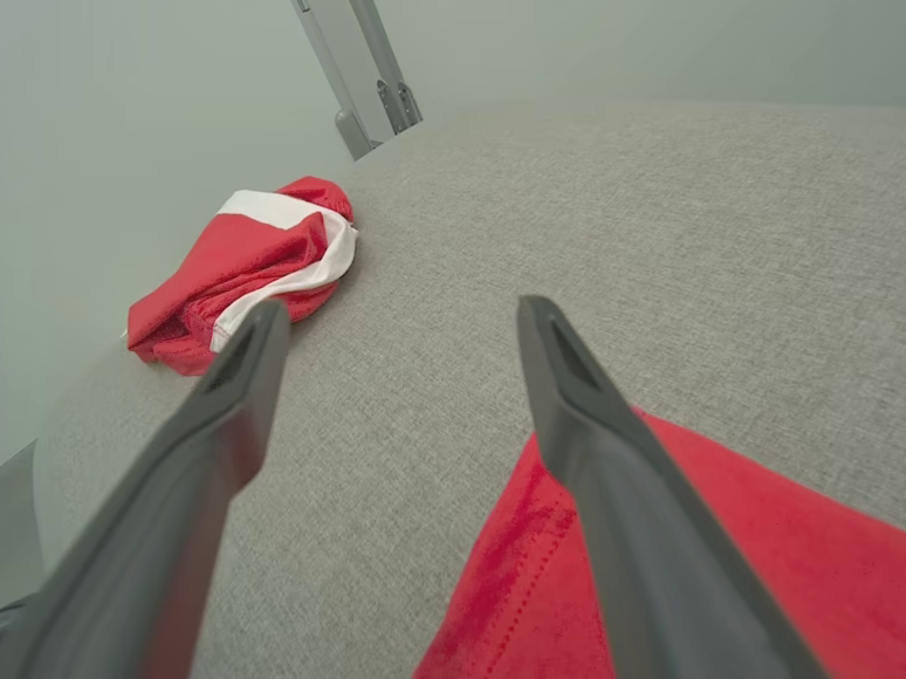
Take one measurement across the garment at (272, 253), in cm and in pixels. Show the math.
Actual size: about 16.9 cm
Edge pixels: (170, 367), (335, 185)
Apparent size = sqrt((335 - 170)^2 + (367 - 185)^2) = 246 px
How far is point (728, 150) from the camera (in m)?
0.319
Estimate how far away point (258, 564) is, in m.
0.238
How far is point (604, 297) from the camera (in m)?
0.261
